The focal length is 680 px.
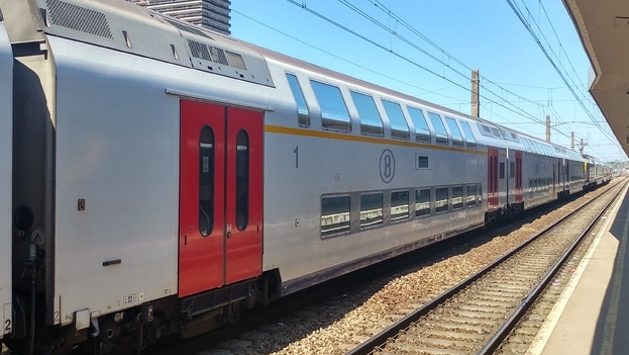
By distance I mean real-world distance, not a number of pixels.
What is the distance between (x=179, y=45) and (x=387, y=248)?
604 cm

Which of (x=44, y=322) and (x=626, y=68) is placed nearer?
(x=44, y=322)

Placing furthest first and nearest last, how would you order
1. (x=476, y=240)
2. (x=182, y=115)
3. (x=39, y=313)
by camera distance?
(x=476, y=240) > (x=182, y=115) > (x=39, y=313)

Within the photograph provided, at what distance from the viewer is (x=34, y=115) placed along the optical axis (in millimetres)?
4823

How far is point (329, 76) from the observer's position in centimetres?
986

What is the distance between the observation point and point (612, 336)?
7977mm

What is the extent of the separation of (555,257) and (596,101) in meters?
9.14

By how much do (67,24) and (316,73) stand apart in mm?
4796

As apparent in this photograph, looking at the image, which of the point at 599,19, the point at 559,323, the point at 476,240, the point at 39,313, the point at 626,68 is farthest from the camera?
the point at 476,240

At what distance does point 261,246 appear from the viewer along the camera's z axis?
758 centimetres

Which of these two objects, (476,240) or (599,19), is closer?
(599,19)

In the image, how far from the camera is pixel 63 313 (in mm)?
4798

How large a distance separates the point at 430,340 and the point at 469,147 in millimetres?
9099

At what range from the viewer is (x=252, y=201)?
7.32m

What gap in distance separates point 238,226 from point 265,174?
755 mm

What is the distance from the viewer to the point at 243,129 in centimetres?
713

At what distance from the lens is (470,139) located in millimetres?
16757

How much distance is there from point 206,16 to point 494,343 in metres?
11.3

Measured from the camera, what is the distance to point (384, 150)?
1104cm

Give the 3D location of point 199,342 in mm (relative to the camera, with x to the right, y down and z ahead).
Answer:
(-1265, 1800, 7373)

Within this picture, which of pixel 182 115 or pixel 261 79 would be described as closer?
pixel 182 115

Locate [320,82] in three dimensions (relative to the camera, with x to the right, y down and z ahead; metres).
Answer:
(0.08, -1.32, 9.36)

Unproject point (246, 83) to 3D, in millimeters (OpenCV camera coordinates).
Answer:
(-743, -1027, 7327)
